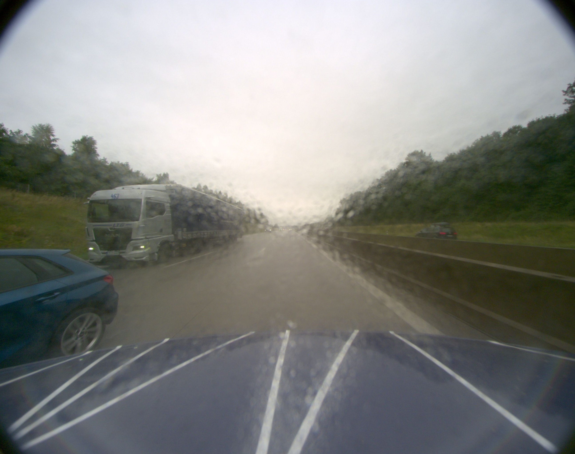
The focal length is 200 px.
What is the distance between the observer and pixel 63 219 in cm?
1810

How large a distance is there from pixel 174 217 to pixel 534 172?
56398mm

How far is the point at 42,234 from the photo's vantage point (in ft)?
49.0

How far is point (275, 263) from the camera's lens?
9.46 metres

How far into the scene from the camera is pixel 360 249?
25.5 ft

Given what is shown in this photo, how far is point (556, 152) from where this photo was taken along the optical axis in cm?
3339

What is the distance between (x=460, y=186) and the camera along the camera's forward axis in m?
49.1

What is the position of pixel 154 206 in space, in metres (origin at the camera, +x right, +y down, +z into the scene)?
(-6.08, -1.04, 9.16)

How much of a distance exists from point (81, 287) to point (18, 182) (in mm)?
50908

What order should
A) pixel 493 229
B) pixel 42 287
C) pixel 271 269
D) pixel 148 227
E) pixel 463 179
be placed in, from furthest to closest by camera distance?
pixel 463 179, pixel 493 229, pixel 148 227, pixel 271 269, pixel 42 287

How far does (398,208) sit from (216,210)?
76.2 metres

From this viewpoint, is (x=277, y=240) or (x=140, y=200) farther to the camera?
(x=277, y=240)

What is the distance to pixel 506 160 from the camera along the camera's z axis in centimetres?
4087

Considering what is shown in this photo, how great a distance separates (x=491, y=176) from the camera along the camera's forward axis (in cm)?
4306

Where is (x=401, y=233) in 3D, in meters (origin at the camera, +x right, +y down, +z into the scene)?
(25.48, 0.99, 45.40)

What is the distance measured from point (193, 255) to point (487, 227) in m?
37.9

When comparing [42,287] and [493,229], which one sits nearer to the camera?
[42,287]

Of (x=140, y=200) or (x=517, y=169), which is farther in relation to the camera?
(x=517, y=169)

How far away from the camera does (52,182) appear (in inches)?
1268

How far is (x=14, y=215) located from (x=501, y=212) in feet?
218

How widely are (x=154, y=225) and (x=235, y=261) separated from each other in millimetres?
3965

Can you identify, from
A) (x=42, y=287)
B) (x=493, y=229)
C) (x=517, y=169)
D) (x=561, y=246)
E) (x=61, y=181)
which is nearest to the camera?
(x=42, y=287)

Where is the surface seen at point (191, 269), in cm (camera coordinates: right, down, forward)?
(-415, 170, 861)
